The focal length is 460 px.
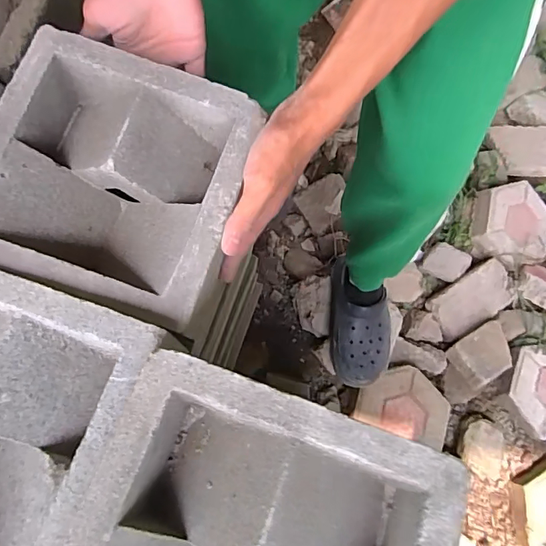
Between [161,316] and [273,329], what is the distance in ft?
2.24

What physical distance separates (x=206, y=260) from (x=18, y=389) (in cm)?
15.4

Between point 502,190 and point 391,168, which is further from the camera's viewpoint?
point 502,190

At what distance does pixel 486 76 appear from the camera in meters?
0.43

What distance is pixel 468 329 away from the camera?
102.8cm

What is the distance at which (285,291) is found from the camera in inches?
40.84

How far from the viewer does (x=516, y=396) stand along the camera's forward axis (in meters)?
0.98

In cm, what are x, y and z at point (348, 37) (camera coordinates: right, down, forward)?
(5.3, -16.6, 32.5)

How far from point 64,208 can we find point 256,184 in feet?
0.55

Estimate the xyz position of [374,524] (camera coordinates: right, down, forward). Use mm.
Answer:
(66, 163, 301)

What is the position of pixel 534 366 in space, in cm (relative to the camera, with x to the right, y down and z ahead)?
(56.2, 20.1, 100.6)

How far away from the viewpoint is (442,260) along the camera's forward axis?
3.490ft

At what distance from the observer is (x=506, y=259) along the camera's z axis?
1.07m

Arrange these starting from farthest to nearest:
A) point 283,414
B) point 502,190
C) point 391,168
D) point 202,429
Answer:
point 502,190, point 391,168, point 202,429, point 283,414

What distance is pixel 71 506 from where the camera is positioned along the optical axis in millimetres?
269

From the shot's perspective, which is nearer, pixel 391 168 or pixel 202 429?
pixel 202 429

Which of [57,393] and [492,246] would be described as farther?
[492,246]

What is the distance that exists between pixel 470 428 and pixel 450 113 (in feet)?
2.41

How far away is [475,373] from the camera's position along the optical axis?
94.1 centimetres

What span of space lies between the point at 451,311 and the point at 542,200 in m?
0.38

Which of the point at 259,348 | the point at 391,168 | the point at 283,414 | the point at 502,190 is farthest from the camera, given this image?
the point at 502,190

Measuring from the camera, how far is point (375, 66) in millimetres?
323

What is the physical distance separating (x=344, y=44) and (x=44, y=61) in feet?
0.77
